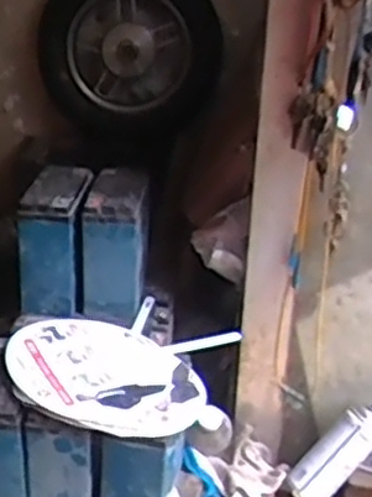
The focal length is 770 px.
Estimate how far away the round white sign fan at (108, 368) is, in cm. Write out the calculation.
Endpoints: (3, 362), (221, 410)
True span ≈ 29.7 cm
Span in the image = √((221 - 3)² + (410 - 362)²) = 223 px
Distance from the camera = focal length × true span / span in the image = 770 × 29.7 / 223 = 102.6 cm
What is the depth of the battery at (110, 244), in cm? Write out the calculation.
Endpoints: (116, 167), (112, 318)
True span ≈ 22.6 cm
Span in the image = √((116 - 112)² + (318 - 167)²) = 151 px
Distance from the camera = focal length × true span / span in the image = 770 × 22.6 / 151 = 115.2 cm
